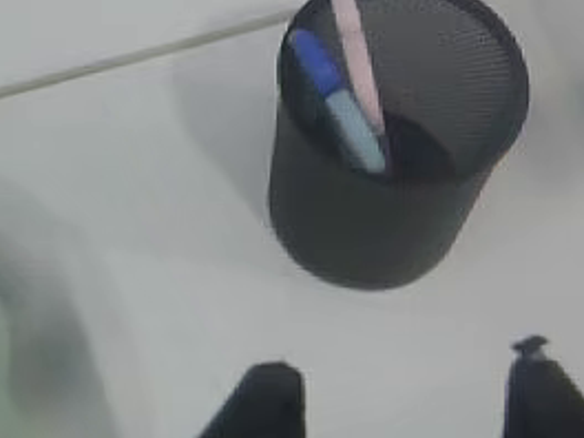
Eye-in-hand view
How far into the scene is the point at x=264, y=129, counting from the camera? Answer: The depth is 45.1 centimeters.
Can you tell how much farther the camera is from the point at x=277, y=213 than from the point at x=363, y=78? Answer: My estimate is 9.1 centimeters.
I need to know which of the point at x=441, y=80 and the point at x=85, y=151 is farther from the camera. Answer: It's the point at x=85, y=151.
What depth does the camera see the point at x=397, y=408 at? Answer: Close to 40.7 centimeters.
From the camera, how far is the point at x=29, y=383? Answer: It's 40.0 centimeters away.
